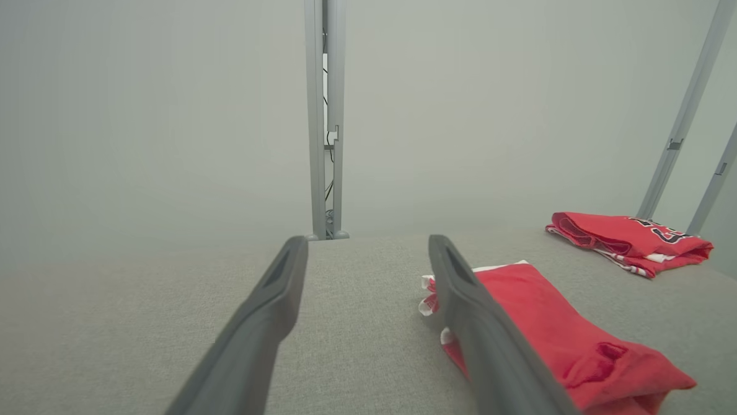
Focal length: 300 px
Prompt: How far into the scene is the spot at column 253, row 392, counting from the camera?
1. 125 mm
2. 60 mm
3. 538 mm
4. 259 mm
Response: 2

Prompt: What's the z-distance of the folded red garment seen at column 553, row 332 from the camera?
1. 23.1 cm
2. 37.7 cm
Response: 1

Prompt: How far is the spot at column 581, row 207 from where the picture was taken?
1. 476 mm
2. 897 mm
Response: 2

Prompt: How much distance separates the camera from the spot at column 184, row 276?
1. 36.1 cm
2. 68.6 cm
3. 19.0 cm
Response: 1

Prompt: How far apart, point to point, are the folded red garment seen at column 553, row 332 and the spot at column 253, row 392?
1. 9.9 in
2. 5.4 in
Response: 1

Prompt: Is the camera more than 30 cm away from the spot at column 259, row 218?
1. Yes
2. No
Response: 1

